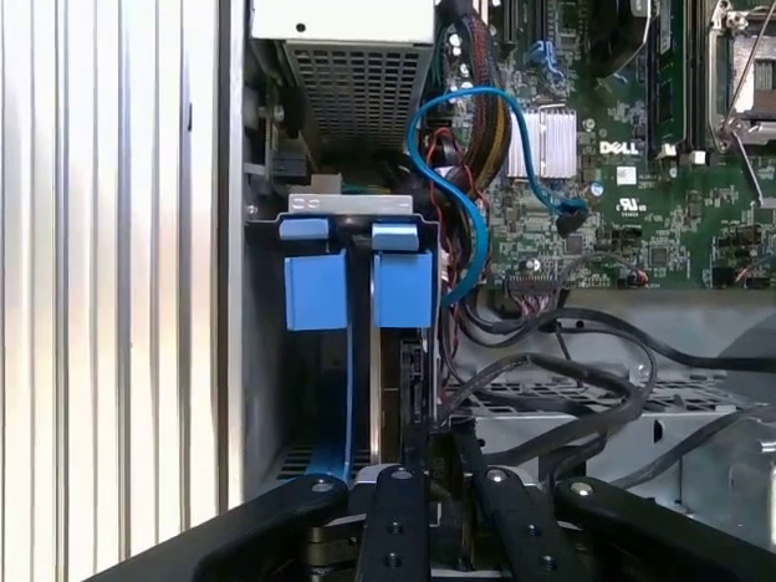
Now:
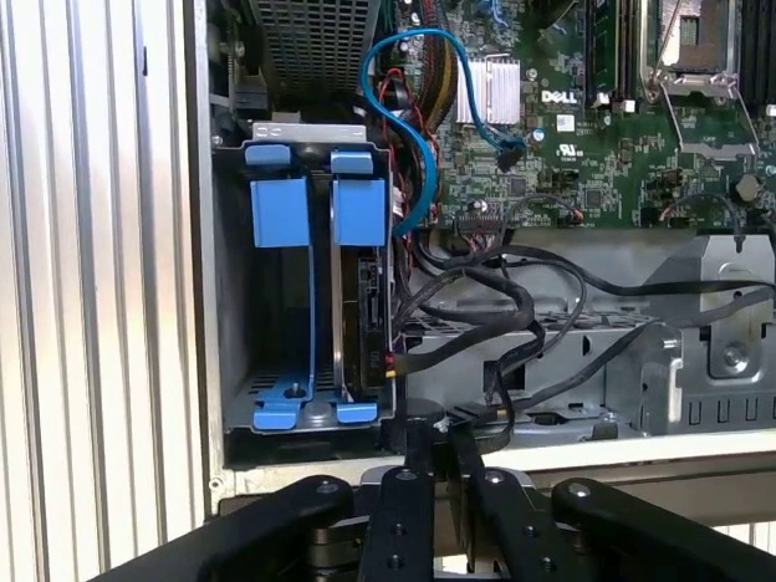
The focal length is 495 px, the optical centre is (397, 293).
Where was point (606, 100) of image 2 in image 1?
[672, 151]
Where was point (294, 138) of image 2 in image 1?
[333, 210]
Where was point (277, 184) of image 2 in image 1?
[314, 260]
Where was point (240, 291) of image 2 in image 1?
[273, 364]
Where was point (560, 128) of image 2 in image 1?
[620, 181]
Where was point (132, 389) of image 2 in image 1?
[161, 453]
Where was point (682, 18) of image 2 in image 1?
[756, 61]
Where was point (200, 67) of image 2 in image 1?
[235, 137]
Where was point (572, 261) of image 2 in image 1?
[635, 325]
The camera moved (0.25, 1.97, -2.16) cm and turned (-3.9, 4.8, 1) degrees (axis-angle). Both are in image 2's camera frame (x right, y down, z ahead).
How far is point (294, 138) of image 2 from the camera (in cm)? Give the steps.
In image 1: (333, 210)
Lens distortion: small
Corrected for the turn = (333, 210) rotated by (3.9, -4.8, -1) degrees = (287, 175)
Shift in y = 175 - 138 = 37 px
Pixels from centre = 175 - 293 = -118 px
Depth = (focal length · move down - pixels from centre · move ahead) / shift = (495 · 1.97 - (-118) · (-2.16)) / 37 = (975.15 - 254.88) / 37 = 720.27 / 37 = 19.5 cm
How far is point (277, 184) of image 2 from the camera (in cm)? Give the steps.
In image 1: (314, 260)
Lens distortion: small
Corrected for the turn = (314, 260) rotated by (3.9, -4.8, -1) degrees = (269, 227)
Shift in y = 227 - 184 = 43 px
Pixels from centre = 227 - 293 = -66 px
Depth = (focal length · move down - pixels from centre · move ahead) / shift = (495 · 1.97 - (-66) · (-2.16)) / 43 = (975.15 - 142.56) / 43 = 832.59 / 43 = 19.4 cm
